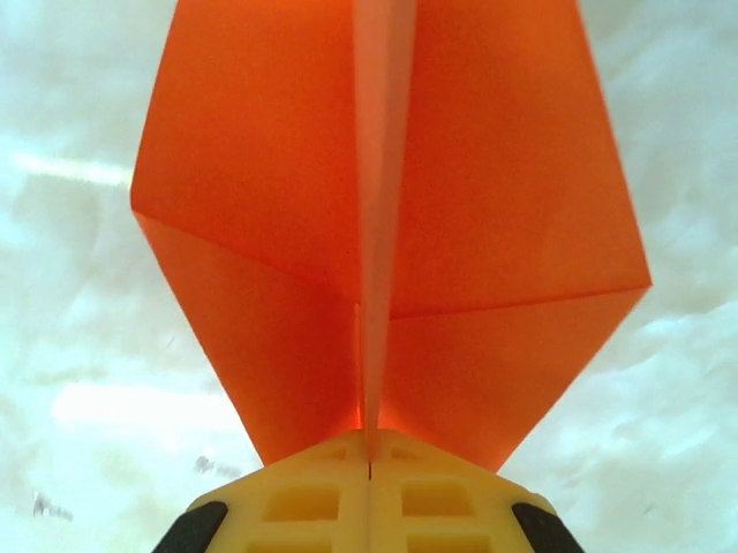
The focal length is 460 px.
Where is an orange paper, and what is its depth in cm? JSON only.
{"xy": [383, 207], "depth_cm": 12.2}
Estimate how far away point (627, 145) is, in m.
0.129
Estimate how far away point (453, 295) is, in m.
0.126
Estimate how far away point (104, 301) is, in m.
0.127
